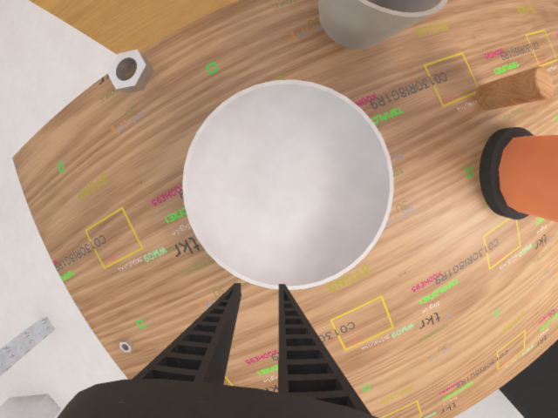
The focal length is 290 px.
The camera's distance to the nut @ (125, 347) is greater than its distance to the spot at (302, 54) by 4 cm.
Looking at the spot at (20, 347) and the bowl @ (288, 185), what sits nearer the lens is the bowl @ (288, 185).
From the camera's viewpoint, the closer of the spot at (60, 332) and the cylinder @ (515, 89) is the cylinder @ (515, 89).
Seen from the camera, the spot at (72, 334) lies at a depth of 128 cm.
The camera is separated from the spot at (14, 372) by 137 cm.
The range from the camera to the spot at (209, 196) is 21 cm.
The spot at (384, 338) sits 25 cm from the camera.
